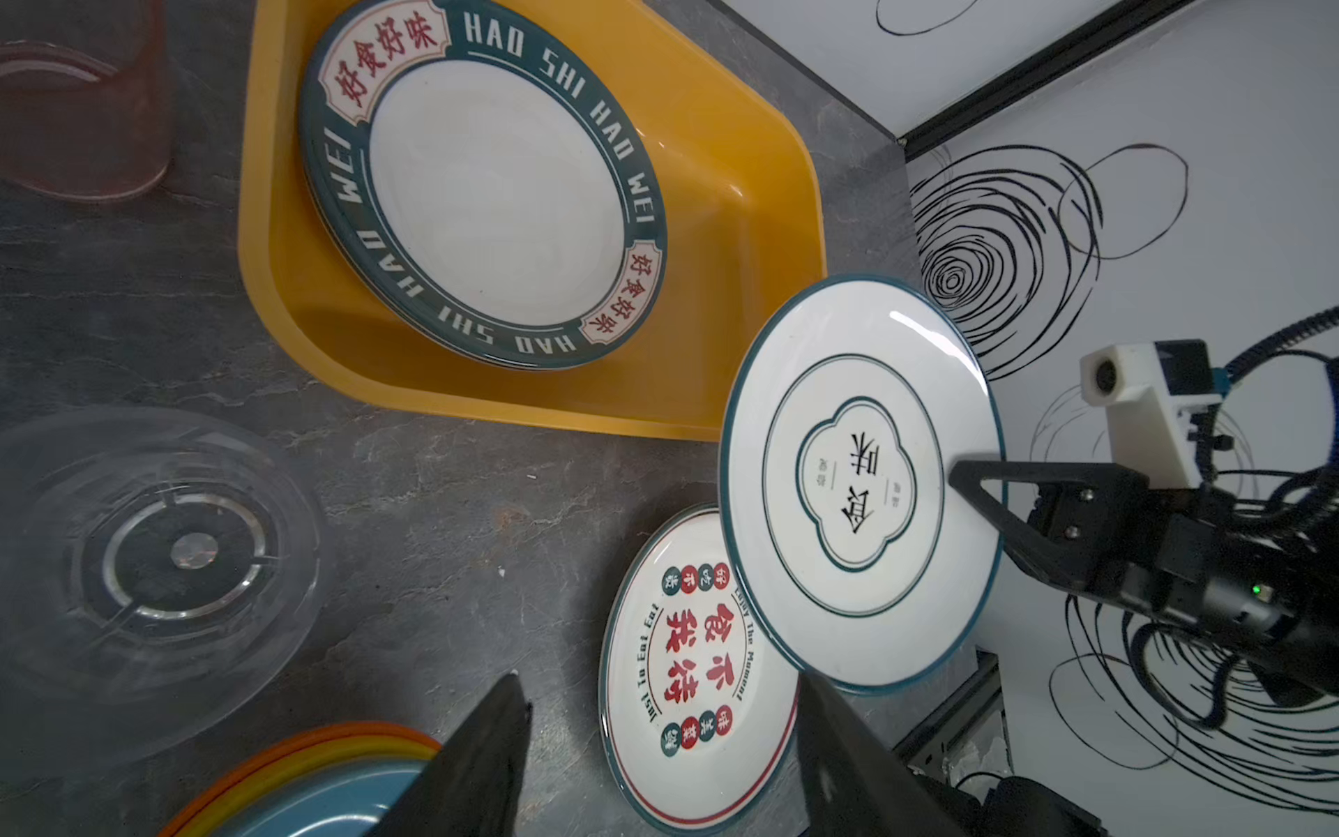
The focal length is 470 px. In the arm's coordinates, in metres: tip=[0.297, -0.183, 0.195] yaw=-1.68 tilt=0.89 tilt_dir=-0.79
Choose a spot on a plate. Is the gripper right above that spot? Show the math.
Plate: pixel (862, 550)
Where the gripper would land: (429, 590)
Error right in the image ≈ 0.182 m
Error up in the image ≈ 0.017 m
Image right, in the arm's axes = (cos(yaw), sin(yaw)) = (cos(-1.68), sin(-1.68)) = (-0.109, -0.994)
Image up, in the arm's axes = (-sin(yaw), cos(yaw)) = (0.994, -0.109)
Move = error right · image right + error up · image up = 0.182 · (-0.109, -0.994) + 0.017 · (0.994, -0.109) = (-0.003, -0.183) m
Goal = tip + move = (0.297, -0.183) + (-0.003, -0.183) = (0.294, -0.366) m
Length of the move = √((-0.003)² + (-0.183)²) = 0.183 m
Lined up (within 0.02 m)? 0.183 ≥ 0.02, so no
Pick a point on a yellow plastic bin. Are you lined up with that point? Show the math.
Yellow plastic bin: pixel (732, 161)
Where the gripper would land: (429, 590)
Error right in the image ≈ 0.204 m
Error up in the image ≈ 0.313 m
Image right, in the arm's axes = (cos(yaw), sin(yaw)) = (cos(-1.68), sin(-1.68)) = (-0.109, -0.994)
Image up, in the arm's axes = (-sin(yaw), cos(yaw)) = (0.994, -0.109)
Move = error right · image right + error up · image up = 0.204 · (-0.109, -0.994) + 0.313 · (0.994, -0.109) = (0.289, -0.237) m
Goal = tip + move = (0.297, -0.183) + (0.289, -0.237) = (0.586, -0.420) m
Length of the move = √(0.289² + (-0.237)²) = 0.374 m
Lined up (within 0.02 m)? 0.374 ≥ 0.02, so no
